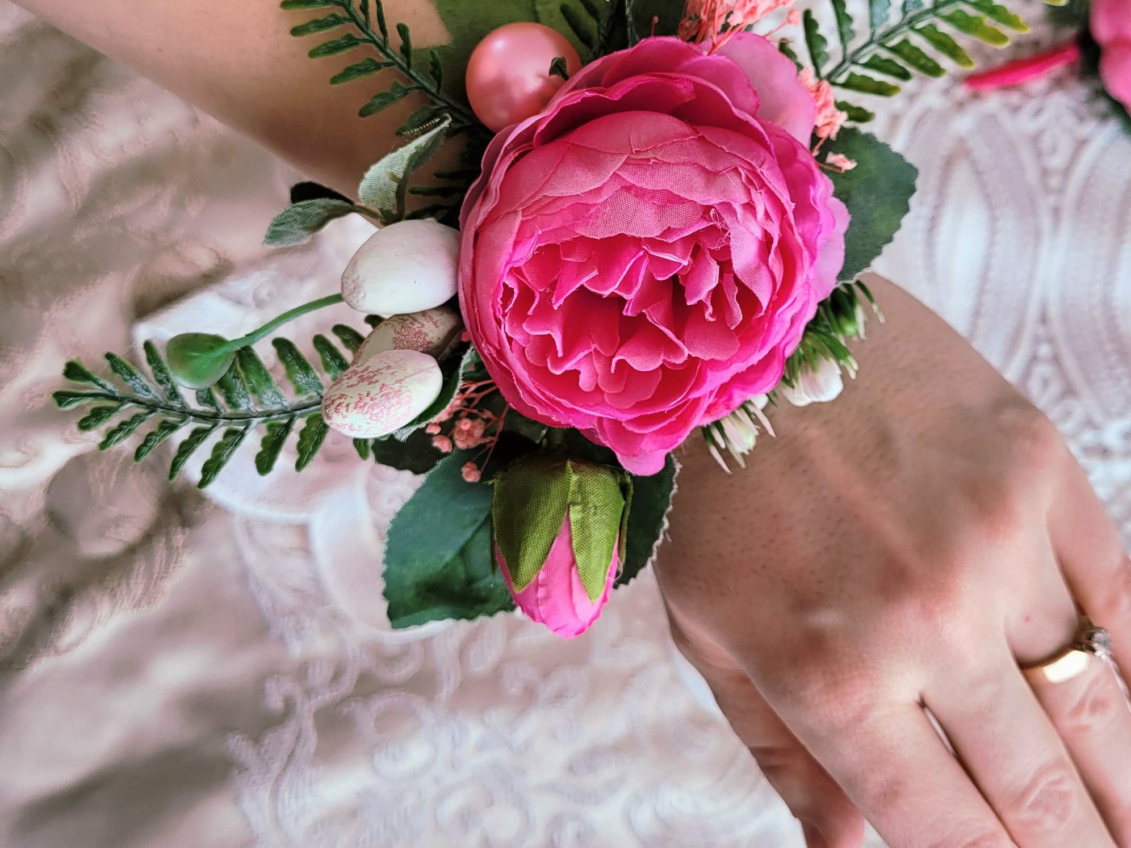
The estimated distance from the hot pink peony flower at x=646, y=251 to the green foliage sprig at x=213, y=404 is 9.8 cm.
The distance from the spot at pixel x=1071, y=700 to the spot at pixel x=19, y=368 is 29.8 cm.
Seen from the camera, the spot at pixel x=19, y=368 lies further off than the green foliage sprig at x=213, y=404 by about 11.3 cm.
